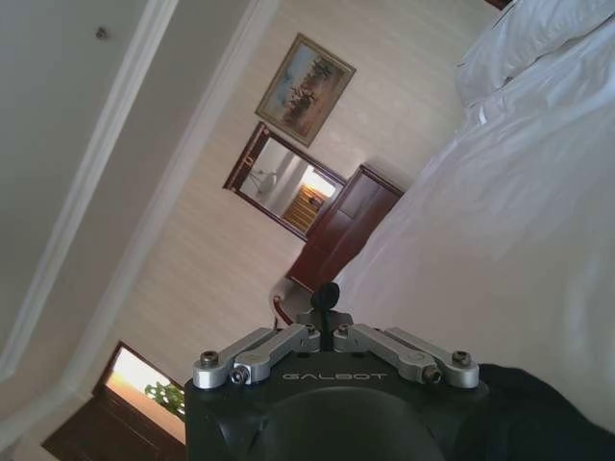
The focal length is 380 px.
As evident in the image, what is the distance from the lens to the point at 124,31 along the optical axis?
2.403 metres

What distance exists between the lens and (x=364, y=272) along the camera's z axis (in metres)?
1.057

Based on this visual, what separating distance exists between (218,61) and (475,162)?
3.177 meters

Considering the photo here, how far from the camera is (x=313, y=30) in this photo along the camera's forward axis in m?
3.214

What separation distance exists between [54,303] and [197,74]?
7.797ft

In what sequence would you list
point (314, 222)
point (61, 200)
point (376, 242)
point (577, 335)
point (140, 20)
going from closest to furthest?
point (577, 335)
point (376, 242)
point (140, 20)
point (61, 200)
point (314, 222)

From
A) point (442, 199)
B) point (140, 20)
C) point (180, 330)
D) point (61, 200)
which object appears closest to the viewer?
point (442, 199)

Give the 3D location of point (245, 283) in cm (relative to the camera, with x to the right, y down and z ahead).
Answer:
(-58.5, 51.6, 385.7)

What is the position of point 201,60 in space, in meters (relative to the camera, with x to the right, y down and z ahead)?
(-0.839, -1.429, 3.103)

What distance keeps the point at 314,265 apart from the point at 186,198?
60.77 inches

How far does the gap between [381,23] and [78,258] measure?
3247 millimetres

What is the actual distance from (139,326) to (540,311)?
456.6 cm

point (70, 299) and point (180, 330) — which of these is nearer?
point (70, 299)

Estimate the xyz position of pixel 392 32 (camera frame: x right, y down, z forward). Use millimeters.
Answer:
(738, -1659, 3081)

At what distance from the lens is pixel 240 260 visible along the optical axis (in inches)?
150.21

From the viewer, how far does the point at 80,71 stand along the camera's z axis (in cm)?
228.5

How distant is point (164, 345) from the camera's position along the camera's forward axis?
166.40 inches

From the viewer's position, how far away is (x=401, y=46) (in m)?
3.091

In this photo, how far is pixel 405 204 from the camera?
1.254 metres

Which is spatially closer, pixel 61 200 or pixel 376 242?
pixel 376 242

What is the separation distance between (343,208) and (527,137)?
8.163 ft

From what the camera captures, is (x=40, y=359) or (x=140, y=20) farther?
(x=40, y=359)

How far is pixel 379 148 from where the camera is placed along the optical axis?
3.302 meters
